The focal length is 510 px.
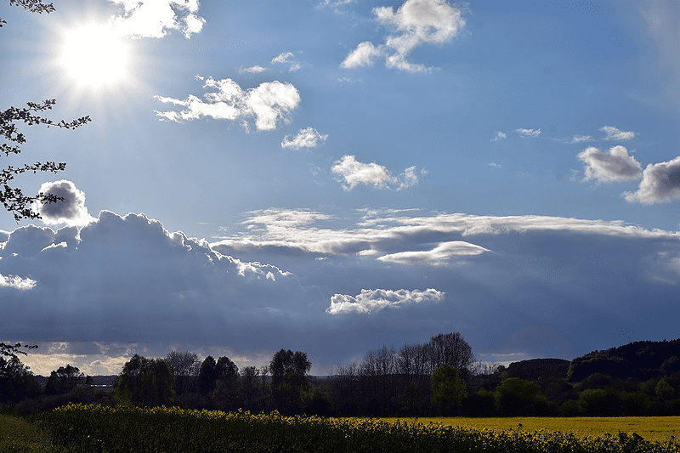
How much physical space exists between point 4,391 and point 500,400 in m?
61.2

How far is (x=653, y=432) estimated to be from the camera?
3459 centimetres

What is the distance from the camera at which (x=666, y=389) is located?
71.8m

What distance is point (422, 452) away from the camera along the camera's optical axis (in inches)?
828

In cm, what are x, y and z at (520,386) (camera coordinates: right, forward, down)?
(2311, 6569, 2045)

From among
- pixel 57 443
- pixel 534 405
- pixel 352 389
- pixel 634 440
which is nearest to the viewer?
pixel 634 440

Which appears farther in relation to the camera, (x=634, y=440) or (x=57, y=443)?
(x=57, y=443)

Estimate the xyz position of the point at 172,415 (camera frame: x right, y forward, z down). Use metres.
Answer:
(-11.39, 34.84, 12.81)

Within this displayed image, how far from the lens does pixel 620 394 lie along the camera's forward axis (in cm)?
6025

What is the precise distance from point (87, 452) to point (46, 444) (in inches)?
68.6

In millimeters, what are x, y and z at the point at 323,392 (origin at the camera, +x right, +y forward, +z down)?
(-2420, 74938, 24196)

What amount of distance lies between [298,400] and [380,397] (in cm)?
1280

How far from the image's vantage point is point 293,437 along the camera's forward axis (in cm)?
2353

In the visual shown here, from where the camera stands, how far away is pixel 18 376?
17438 millimetres

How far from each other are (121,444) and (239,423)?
23.2 feet

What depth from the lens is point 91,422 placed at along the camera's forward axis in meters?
30.5

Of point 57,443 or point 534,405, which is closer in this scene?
point 57,443

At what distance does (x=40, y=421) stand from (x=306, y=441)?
20.1m

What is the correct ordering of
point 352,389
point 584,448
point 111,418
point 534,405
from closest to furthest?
point 584,448 → point 111,418 → point 534,405 → point 352,389

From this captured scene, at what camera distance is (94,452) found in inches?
896

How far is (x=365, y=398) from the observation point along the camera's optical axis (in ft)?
247

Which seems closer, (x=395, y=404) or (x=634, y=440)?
(x=634, y=440)

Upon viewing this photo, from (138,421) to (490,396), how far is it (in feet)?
166
